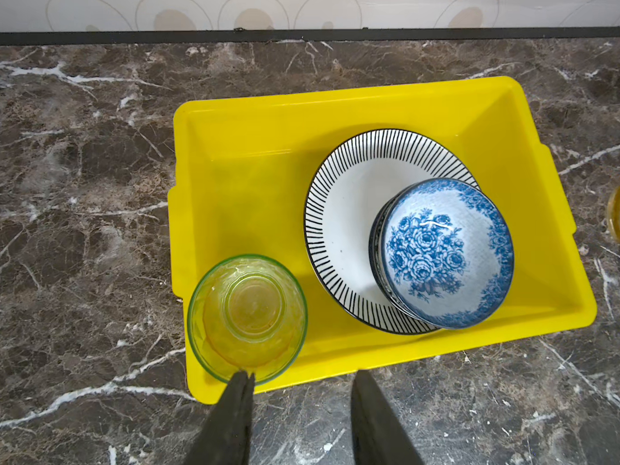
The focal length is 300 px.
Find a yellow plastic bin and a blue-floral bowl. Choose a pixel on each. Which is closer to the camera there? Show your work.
Yellow plastic bin: at (251, 146), depth ≈ 35.3 cm
Blue-floral bowl: at (440, 237), depth ≈ 29.7 cm
Depths: 29.7 < 35.3
Closer: blue-floral bowl
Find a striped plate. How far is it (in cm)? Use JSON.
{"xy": [389, 159], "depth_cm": 34.8}
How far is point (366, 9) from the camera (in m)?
0.45
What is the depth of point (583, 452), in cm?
33.8
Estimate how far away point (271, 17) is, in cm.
44.1
